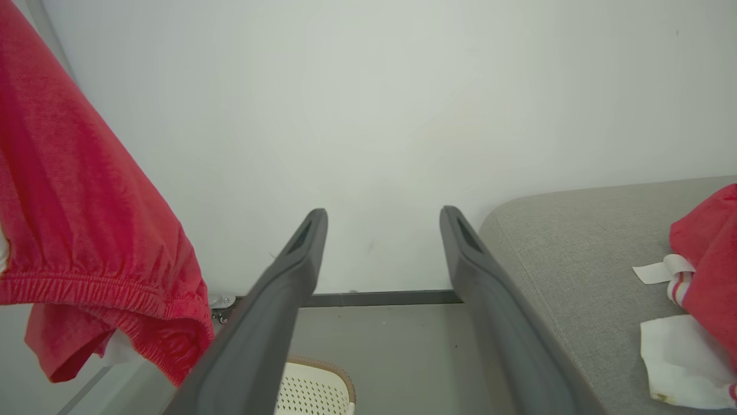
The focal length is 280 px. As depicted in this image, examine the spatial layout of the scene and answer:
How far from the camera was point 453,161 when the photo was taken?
1.785 ft

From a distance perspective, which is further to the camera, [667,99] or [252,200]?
[252,200]

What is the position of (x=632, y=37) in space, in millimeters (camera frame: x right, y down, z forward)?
(406, -257, 416)

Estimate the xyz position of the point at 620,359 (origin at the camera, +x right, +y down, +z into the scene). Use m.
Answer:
(0.204, 0.126, 0.219)

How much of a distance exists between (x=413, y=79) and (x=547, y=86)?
224 mm

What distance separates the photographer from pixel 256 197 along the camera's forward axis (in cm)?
63.5

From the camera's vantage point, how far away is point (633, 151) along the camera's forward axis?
491 mm

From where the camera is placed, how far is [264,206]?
0.64 m

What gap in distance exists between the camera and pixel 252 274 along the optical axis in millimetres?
736

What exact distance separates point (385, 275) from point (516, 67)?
1.653 feet

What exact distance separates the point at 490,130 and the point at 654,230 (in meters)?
0.28

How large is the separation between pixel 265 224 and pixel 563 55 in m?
0.66

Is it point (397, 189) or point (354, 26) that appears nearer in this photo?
point (354, 26)

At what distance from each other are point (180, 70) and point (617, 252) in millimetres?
740

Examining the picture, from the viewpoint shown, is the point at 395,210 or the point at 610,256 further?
the point at 395,210

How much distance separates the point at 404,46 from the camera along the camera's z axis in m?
0.47

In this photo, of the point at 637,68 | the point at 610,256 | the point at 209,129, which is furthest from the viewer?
the point at 209,129

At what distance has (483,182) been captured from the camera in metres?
0.56

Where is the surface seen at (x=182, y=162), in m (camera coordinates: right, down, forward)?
(-0.415, -0.091, 0.619)

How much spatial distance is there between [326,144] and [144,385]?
685 mm

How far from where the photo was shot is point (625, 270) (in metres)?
0.28

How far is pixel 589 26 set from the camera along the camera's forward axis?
1.375 ft

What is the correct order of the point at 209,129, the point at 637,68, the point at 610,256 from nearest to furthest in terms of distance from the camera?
the point at 610,256
the point at 637,68
the point at 209,129
